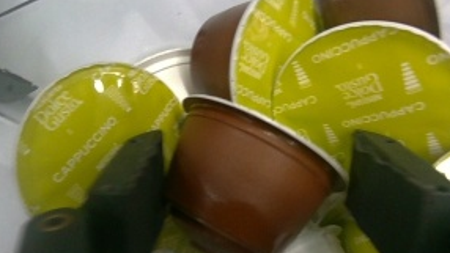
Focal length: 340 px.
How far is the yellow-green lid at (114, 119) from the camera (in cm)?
9.1
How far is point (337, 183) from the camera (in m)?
0.086
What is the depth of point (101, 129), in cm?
8.9
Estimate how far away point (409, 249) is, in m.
0.068
